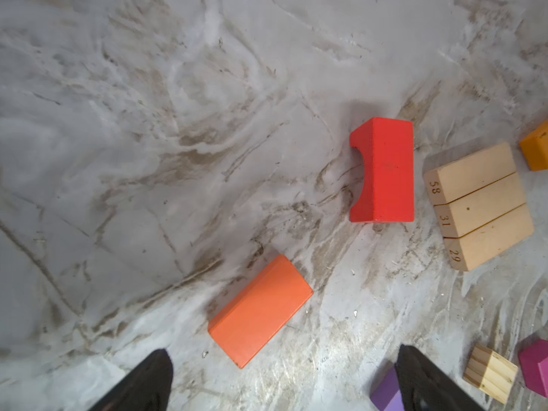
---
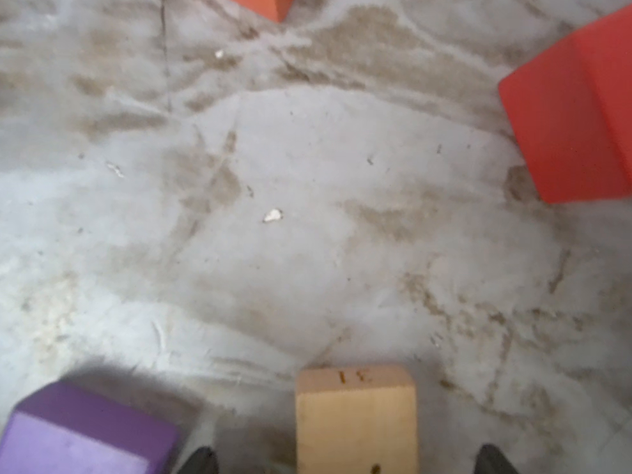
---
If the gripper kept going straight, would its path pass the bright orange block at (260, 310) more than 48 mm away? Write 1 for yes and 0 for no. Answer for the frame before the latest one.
0
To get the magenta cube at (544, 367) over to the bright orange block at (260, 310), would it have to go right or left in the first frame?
Left
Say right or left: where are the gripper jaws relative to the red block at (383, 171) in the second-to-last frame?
Left
